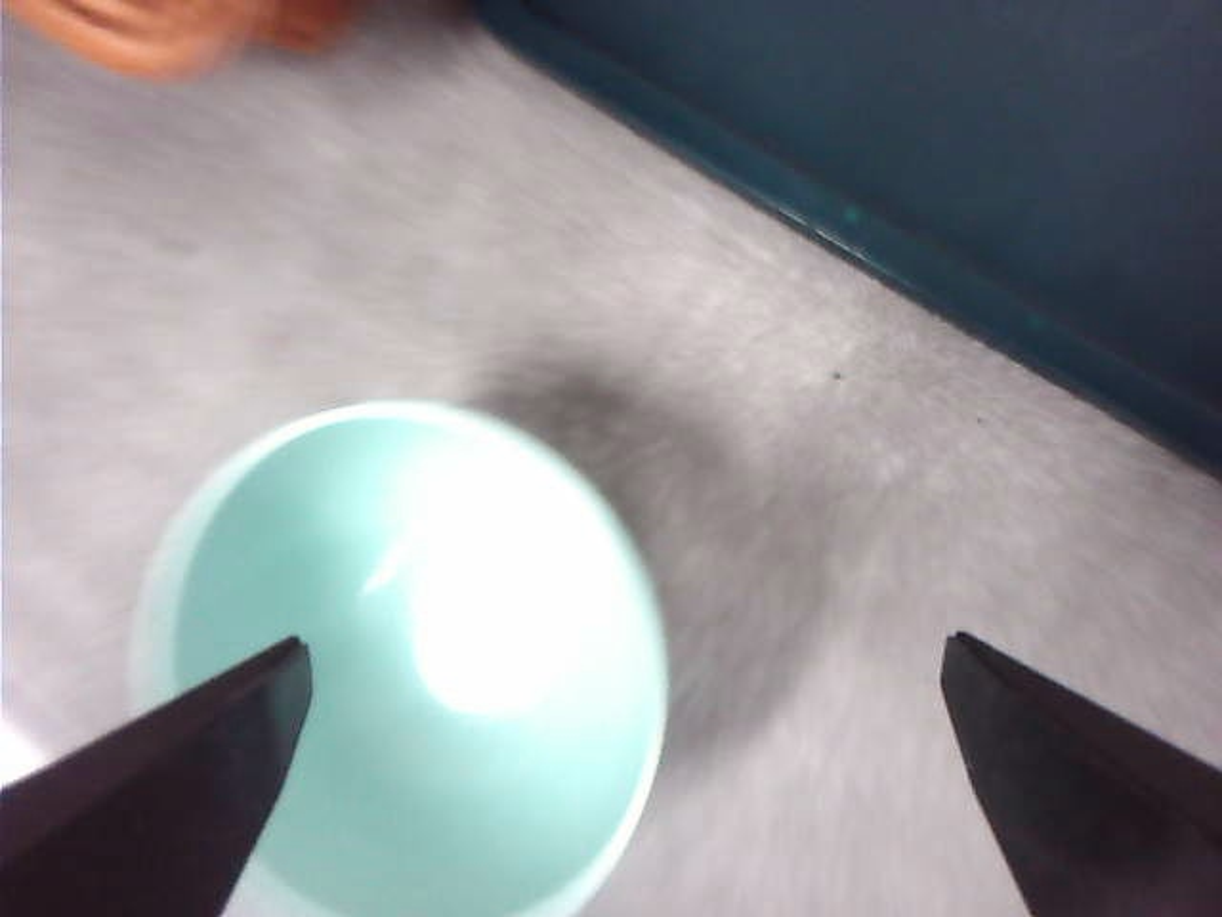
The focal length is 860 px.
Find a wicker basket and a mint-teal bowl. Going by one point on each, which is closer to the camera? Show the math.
Wicker basket: pixel (163, 39), depth ~ 18.5 cm
Mint-teal bowl: pixel (464, 587), depth ~ 23.6 cm
Compare the depths: 18.5 < 23.6
Closer to the camera: wicker basket
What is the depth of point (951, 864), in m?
0.206
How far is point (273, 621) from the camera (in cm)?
21.0
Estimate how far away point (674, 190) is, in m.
0.221
